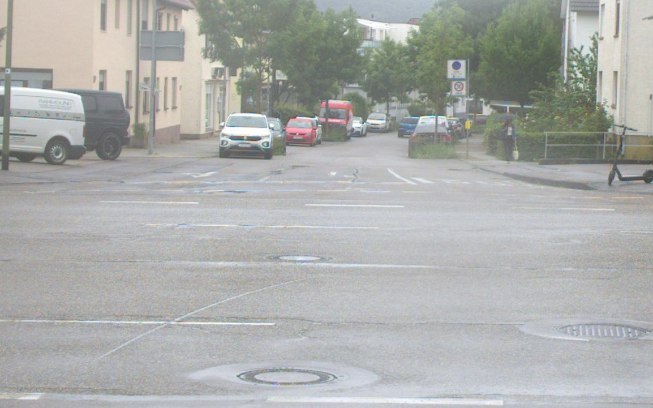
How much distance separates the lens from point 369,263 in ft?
68.2

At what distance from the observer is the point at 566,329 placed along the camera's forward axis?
15.9 meters

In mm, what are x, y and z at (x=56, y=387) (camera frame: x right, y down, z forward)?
(-1818, 1228, 13119)

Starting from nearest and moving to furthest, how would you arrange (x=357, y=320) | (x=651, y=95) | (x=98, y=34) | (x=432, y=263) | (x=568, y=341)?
(x=568, y=341)
(x=357, y=320)
(x=432, y=263)
(x=98, y=34)
(x=651, y=95)

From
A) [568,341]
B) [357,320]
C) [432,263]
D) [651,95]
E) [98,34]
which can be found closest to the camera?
[568,341]

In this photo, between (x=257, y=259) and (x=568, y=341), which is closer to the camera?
(x=568, y=341)

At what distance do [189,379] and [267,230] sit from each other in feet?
35.7

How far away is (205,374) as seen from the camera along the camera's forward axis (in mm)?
13656

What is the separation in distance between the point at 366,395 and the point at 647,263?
28.7 ft

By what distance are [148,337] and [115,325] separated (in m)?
0.93

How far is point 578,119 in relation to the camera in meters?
77.7

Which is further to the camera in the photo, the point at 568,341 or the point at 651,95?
the point at 651,95

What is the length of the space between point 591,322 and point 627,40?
6328cm

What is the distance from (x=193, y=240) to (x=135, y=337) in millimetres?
7451

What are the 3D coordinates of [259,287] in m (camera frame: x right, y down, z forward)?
(-0.64, 0.79, 18.50)

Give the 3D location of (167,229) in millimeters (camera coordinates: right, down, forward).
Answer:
(-1975, 314, 24182)

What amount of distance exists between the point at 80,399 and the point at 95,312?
13.2 ft

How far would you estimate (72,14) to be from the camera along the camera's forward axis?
66.2 m

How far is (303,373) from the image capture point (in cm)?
1385

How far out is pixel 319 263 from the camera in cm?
2080

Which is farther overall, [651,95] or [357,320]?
[651,95]

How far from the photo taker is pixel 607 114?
247 ft

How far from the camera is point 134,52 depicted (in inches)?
2823
